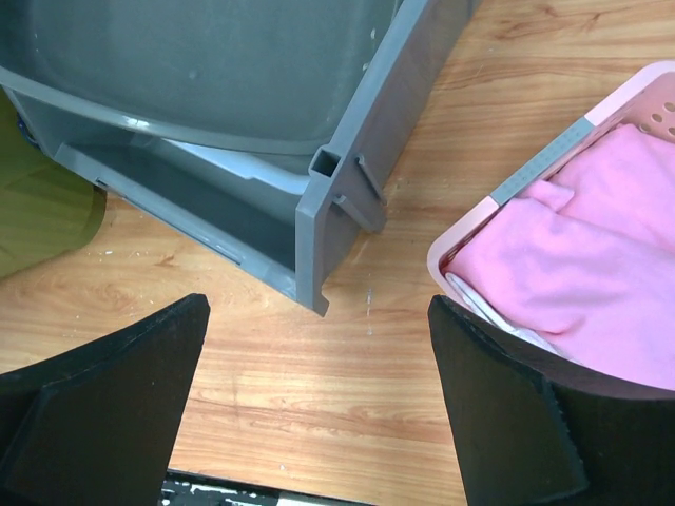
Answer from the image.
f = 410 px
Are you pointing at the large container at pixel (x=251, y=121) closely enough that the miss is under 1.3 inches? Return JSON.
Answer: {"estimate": false}
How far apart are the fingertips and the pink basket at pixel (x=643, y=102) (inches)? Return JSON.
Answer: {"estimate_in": 11.6}
